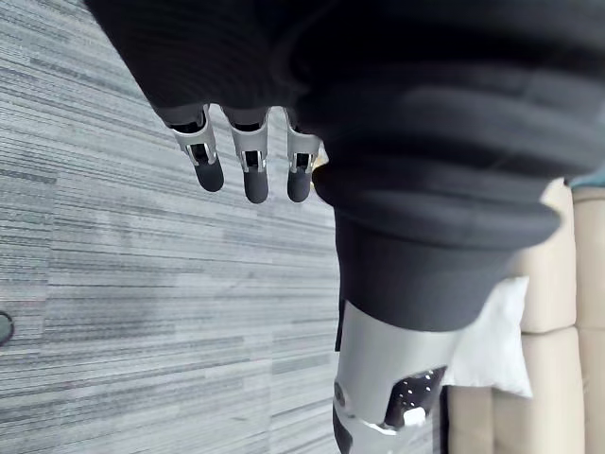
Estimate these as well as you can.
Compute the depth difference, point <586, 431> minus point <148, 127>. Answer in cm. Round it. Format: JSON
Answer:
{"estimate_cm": 73}
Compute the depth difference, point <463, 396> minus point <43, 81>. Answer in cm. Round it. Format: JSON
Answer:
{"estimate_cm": 70}
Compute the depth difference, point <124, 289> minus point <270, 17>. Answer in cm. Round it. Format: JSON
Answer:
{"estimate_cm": 48}
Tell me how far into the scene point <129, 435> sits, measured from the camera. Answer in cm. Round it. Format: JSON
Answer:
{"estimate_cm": 52}
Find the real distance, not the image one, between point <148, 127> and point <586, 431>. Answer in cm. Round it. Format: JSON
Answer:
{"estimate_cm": 211}
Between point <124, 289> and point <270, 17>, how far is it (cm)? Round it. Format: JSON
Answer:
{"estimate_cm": 60}
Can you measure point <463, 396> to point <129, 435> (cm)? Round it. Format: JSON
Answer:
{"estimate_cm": 121}
